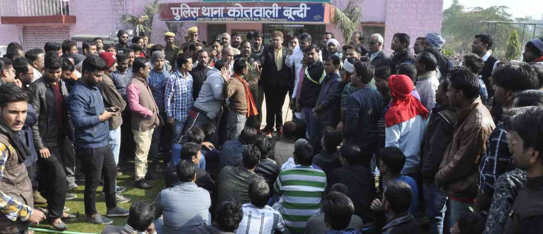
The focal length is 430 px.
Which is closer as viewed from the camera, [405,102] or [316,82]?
[405,102]

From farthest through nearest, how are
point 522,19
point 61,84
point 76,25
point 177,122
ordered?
1. point 522,19
2. point 76,25
3. point 177,122
4. point 61,84

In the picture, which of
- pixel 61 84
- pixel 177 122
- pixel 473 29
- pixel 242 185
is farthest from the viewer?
pixel 473 29

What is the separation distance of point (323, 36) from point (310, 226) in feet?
22.1

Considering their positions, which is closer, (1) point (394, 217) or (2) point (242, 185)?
(1) point (394, 217)

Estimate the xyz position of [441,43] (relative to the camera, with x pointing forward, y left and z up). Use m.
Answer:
(6.81, -2.69, 1.16)

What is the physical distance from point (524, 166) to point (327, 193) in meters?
1.71

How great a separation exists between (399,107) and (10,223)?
11.3 ft

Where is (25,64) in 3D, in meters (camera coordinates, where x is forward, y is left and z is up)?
(4.59, 2.62, 0.56)

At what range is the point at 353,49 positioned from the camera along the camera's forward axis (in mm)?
6719

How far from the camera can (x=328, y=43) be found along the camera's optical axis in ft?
25.2

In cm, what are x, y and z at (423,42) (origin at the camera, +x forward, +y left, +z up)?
(718, -254, 125)

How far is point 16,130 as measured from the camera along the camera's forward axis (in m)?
3.20

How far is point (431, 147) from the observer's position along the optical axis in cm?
368

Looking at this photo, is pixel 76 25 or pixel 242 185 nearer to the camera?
pixel 242 185

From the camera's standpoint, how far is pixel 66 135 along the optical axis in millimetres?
4758

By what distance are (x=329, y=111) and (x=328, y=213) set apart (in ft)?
9.56

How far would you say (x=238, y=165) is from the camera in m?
4.40

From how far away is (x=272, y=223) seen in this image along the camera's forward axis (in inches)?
135

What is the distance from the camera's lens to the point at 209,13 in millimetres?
14500

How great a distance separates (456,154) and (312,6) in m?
11.0

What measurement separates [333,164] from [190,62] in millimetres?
2562

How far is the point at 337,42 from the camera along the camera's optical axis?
776 cm
